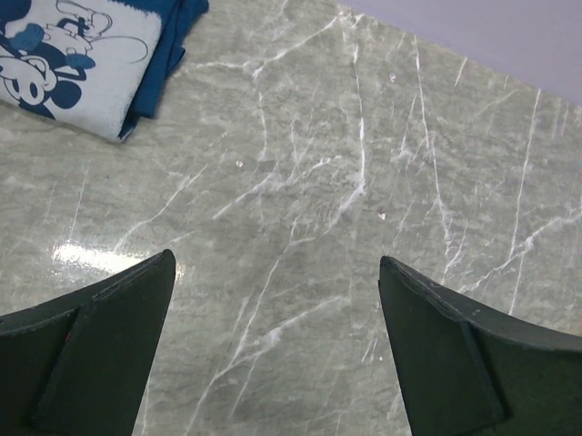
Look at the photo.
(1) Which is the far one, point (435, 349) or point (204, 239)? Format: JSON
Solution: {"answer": "point (204, 239)"}
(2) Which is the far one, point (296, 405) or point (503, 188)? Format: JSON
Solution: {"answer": "point (503, 188)"}
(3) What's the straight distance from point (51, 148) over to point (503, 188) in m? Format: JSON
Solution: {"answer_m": 0.548}
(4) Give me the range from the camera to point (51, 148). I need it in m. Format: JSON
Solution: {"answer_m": 0.326}
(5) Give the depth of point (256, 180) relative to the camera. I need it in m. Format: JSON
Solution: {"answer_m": 0.382}
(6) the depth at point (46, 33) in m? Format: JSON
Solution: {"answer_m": 0.323}
